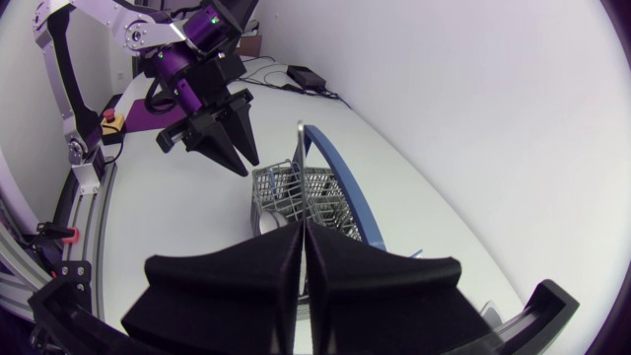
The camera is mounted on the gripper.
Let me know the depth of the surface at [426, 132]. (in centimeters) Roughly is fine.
67 cm.
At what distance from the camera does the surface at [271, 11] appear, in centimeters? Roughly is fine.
172 cm.
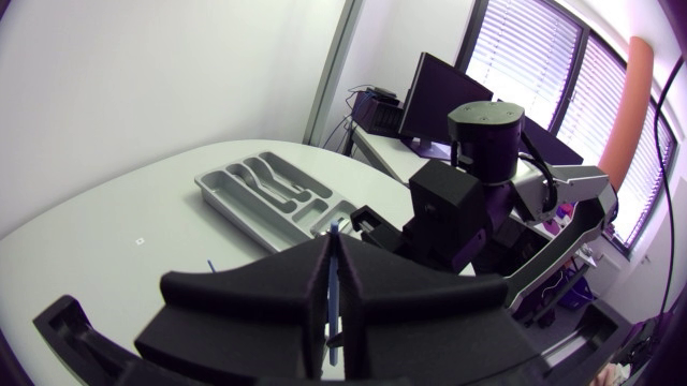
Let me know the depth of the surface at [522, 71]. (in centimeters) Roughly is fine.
165 cm.
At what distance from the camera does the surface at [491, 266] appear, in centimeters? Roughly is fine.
169 cm.
